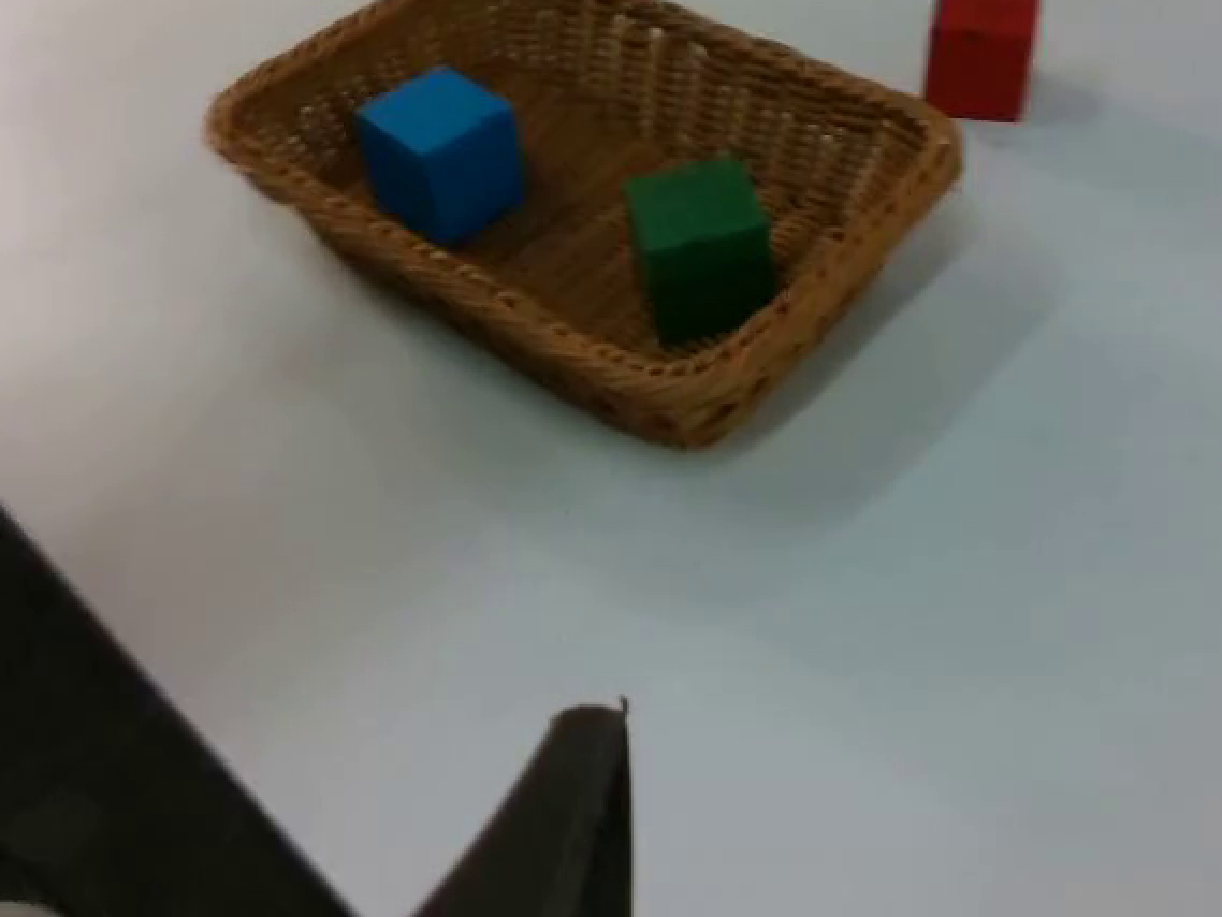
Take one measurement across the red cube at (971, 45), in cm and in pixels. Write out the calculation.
Physical span ≈ 4.6 cm
Endpoints: (931, 40), (1032, 53)
Span in pixels = √((1032 − 931)² + (53 − 40)²) = 102 px
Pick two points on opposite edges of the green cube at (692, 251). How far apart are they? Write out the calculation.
Physical span ≈ 5.1 cm
Endpoints: (640, 264), (768, 234)
Span in pixels = √((768 − 640)² + (264 − 234)²) = 131 px
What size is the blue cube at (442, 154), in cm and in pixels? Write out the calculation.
Physical span ≈ 7.0 cm
Endpoints: (408, 82), (478, 229)
Span in pixels = √((478 − 408)² + (229 − 82)²) = 163 px
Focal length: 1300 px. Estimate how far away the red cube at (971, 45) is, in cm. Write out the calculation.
Distance = focal length × physical span ÷ span in pixels = 1300 × 4.6 ÷ 102 = 58.6 cm
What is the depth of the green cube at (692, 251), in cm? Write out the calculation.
Distance = focal length × physical span ÷ span in pixels = 1300 × 5.1 ÷ 131 = 50.6 cm
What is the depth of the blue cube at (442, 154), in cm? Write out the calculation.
Distance = focal length × physical span ÷ span in pixels = 1300 × 7.0 ÷ 163 = 55.8 cm
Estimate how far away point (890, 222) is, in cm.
49.7
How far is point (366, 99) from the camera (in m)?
0.626
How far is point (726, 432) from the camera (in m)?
0.514
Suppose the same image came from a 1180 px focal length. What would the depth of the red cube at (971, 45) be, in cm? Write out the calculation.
Distance = focal length × physical span ÷ span in pixels = 1180 × 4.6 ÷ 102 = 53.2 cm
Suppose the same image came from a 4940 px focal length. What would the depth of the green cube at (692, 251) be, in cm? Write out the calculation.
Distance = focal length × physical span ÷ span in pixels = 4940 × 5.1 ÷ 131 = 192.3 cm
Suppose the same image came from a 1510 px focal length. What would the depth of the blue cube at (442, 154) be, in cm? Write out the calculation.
Distance = focal length × physical span ÷ span in pixels = 1510 × 7.0 ÷ 163 = 64.8 cm
